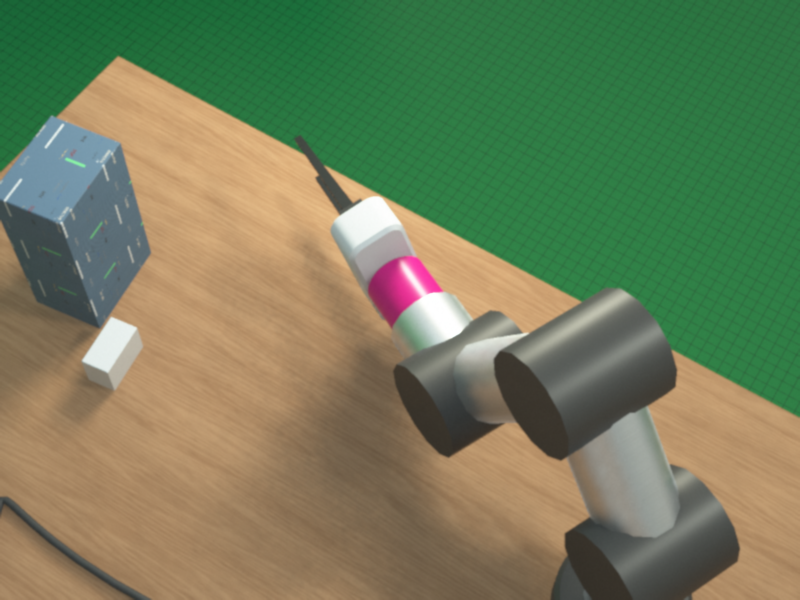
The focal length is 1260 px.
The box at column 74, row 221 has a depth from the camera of forty inches.
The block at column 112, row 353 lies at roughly forty-two inches from the camera.
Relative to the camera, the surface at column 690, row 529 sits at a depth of thirty-three inches.
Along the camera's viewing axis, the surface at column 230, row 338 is forty-four inches out.
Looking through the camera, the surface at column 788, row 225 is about eighty-two inches away.
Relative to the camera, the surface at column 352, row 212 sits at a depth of forty inches.
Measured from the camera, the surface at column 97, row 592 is forty inches away.
